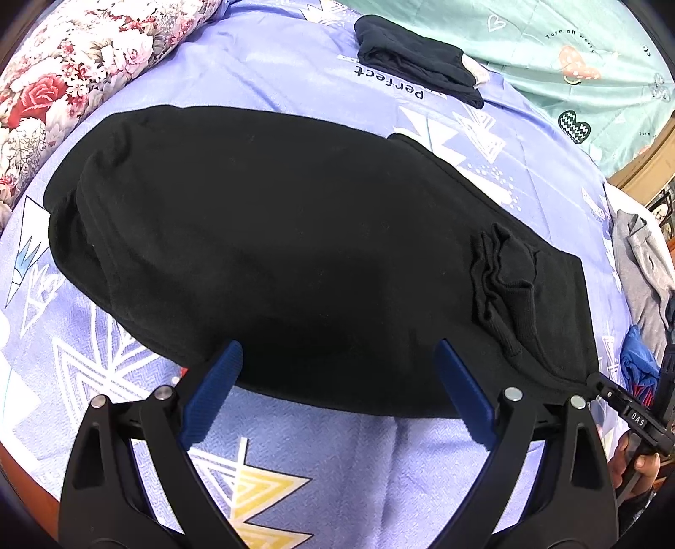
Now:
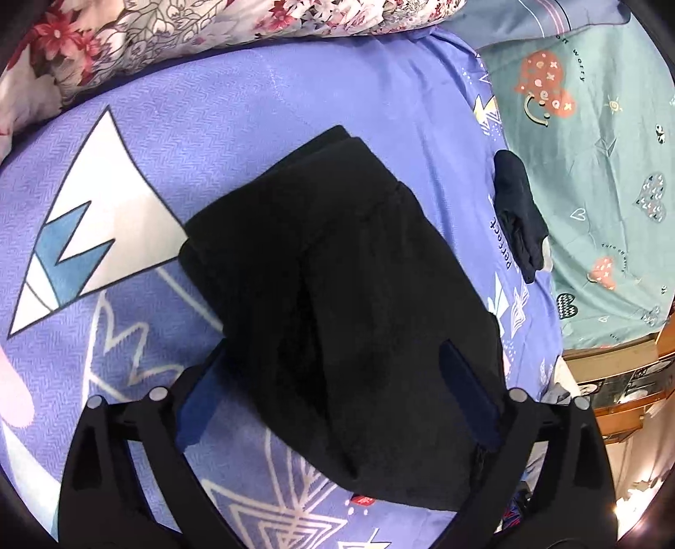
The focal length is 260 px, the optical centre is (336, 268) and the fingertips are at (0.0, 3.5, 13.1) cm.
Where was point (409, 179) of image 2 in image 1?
[219, 99]
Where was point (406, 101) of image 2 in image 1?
[205, 61]
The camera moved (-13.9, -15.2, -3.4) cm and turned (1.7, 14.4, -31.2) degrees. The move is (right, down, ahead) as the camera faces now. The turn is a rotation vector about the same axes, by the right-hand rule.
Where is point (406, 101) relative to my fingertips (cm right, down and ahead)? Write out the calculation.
Match in image 1: (205, 61)
Lens distortion: too large to triangulate
Depth by eye ≈ 24.6 cm
Right of the camera ≈ 8.0 cm
Down from the camera ≈ -19.2 cm
From the fingertips = (right, down, depth) − fingertips = (8.0, -19.2, 24.6) − (0.0, 3.5, 13.1) = (8.0, -22.7, 11.5) cm
If I closed now, would that point be between the fingertips? no
